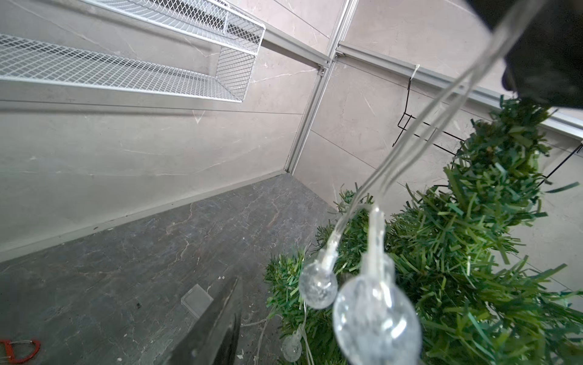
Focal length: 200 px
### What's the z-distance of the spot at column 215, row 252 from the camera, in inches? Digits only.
17.6

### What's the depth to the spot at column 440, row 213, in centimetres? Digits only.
14.5

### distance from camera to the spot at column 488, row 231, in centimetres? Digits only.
13.0

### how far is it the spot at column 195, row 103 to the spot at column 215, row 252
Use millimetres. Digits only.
310

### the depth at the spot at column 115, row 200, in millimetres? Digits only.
428

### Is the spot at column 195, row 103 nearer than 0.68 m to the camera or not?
Yes

